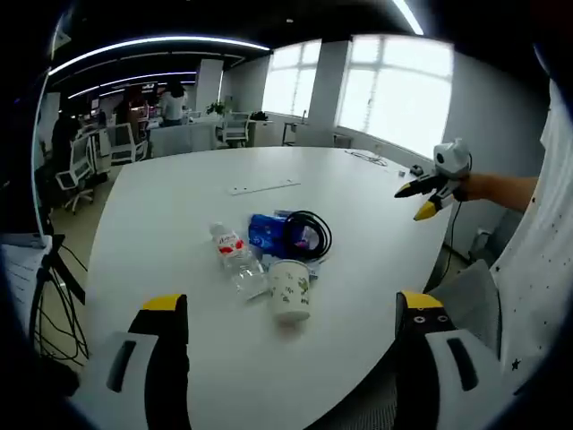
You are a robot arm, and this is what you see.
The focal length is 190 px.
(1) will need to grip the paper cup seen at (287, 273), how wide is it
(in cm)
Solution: approximately 5.4 cm
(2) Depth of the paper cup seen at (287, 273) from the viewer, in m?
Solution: approximately 0.264 m
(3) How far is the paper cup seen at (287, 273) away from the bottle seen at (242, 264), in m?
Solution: approximately 0.075 m
